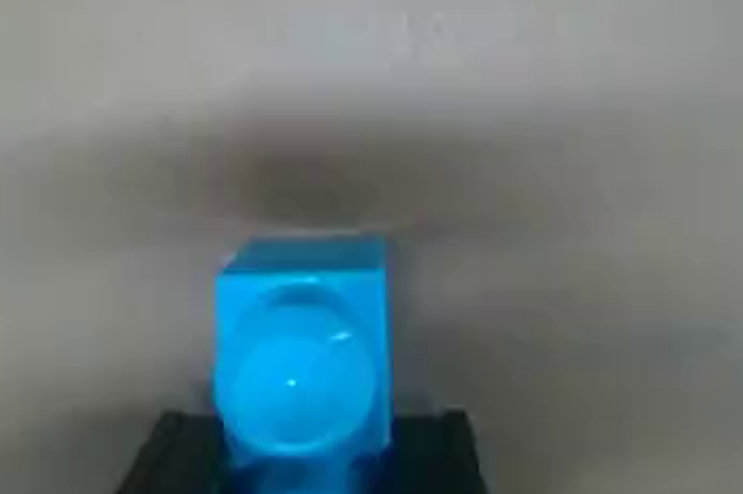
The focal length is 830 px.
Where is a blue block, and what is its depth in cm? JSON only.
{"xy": [301, 375], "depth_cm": 12.5}
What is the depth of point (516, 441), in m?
0.19
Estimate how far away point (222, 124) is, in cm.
18.6
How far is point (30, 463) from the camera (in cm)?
19.2
